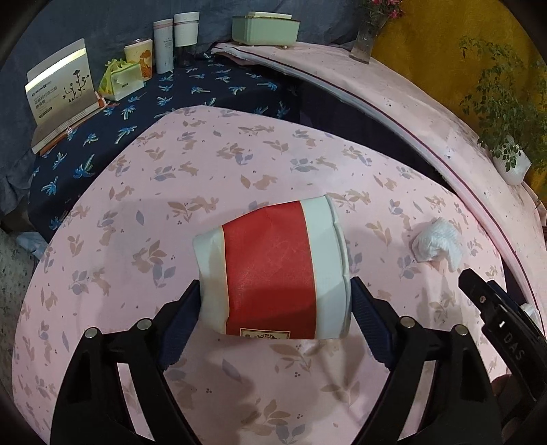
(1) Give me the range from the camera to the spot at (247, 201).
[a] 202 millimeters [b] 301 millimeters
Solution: [a] 202 millimeters
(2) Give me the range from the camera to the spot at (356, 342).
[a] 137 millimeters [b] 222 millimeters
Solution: [a] 137 millimeters
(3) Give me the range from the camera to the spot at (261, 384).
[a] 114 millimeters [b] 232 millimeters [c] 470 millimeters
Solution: [a] 114 millimeters
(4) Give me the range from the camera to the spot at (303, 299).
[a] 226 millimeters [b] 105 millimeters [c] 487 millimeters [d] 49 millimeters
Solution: [b] 105 millimeters
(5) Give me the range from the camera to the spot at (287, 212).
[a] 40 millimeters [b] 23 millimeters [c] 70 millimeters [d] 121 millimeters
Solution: [d] 121 millimeters
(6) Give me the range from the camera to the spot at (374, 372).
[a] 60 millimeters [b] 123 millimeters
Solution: [b] 123 millimeters
